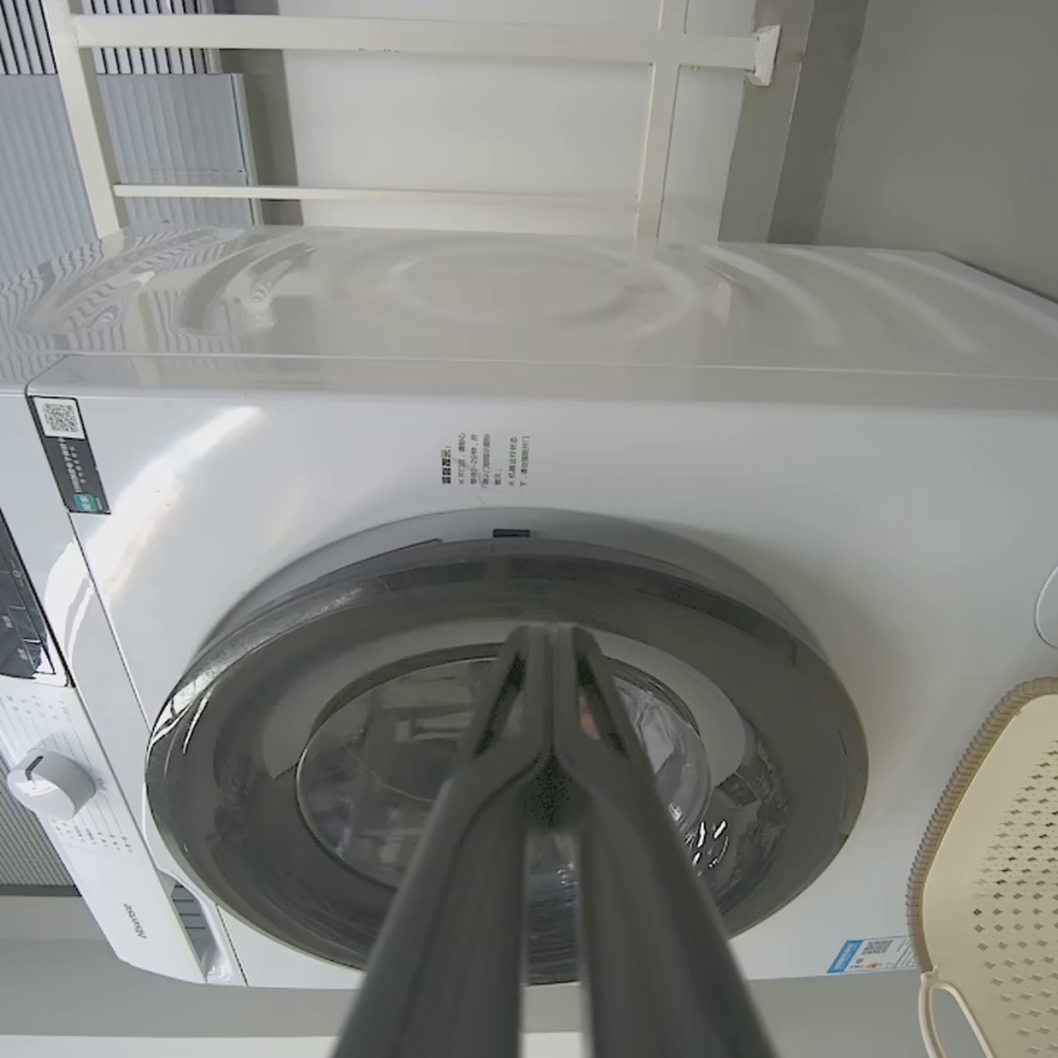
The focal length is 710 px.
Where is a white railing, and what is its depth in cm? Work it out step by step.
Pixel: (670, 49)
Endpoints: (69, 119), (673, 119)
Apparent size = 673 - 69 = 604 px
Physical size: about 74.4 cm
Distance = focal length * physical size / apparent size = 710 * 74.4 / 604 = 87.5 cm
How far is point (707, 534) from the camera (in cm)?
36.8
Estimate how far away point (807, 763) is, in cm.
43.1
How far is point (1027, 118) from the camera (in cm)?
57.7
